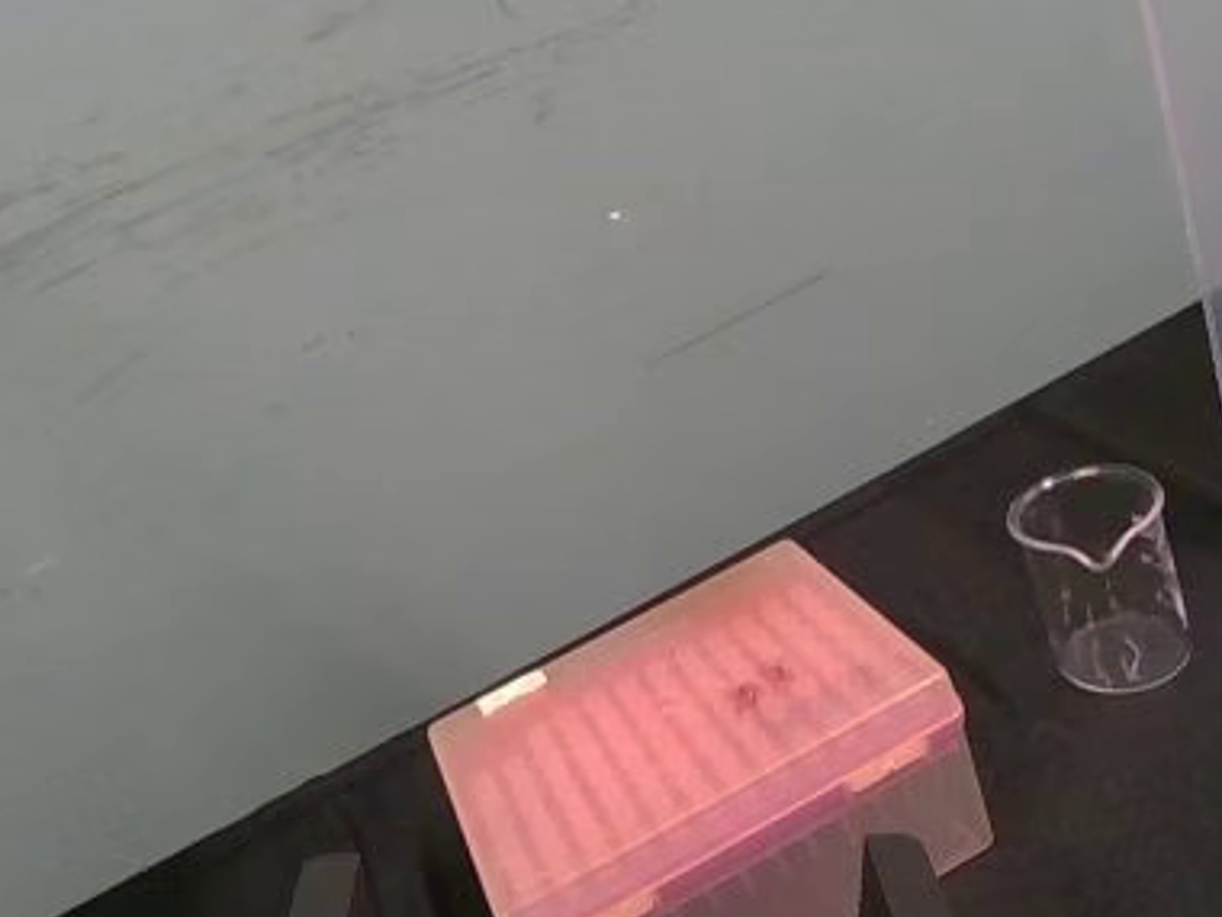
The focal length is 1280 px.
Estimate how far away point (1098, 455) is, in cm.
43.5
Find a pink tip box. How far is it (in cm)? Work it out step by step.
Pixel: (670, 793)
Edges: (493, 911), (937, 664)
Apparent span = sqrt((937 - 493)^2 + (911 - 664)^2) = 508 px
Actual span: about 11.6 cm
Depth = focal length * actual span / apparent span = 1280 * 11.6 / 508 = 29.2 cm
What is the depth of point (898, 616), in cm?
40.9
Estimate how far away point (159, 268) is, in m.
0.604
